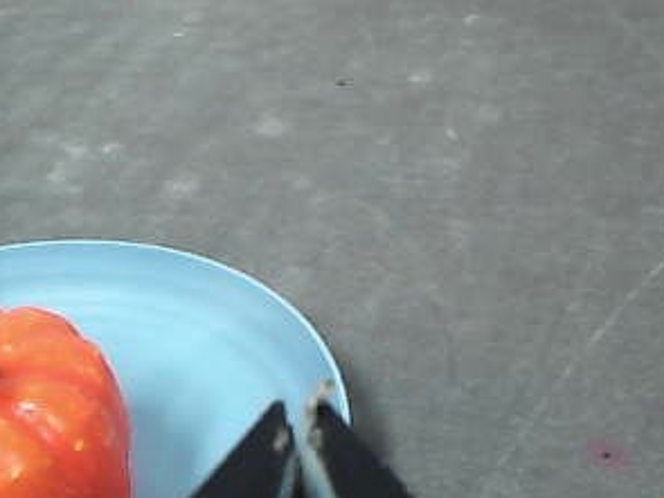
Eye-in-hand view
Which of these two is further from the camera: the spot at pixel (343, 370), the spot at pixel (95, 149)?
(A) the spot at pixel (343, 370) (B) the spot at pixel (95, 149)

B

What's the length of the vector from the spot at pixel (365, 258) to the spot at pixel (95, 149)?
(A) 157 mm (B) 60 mm (C) 97 mm

A

Now find how far the spot at pixel (343, 370) is from the spot at pixel (10, 89).
(A) 43 mm (B) 292 mm (C) 154 mm (D) 82 mm

B

Next, the distance between the spot at pixel (217, 59) and the spot at pixel (172, 48).
(A) 70 mm (B) 149 mm (C) 32 mm

C

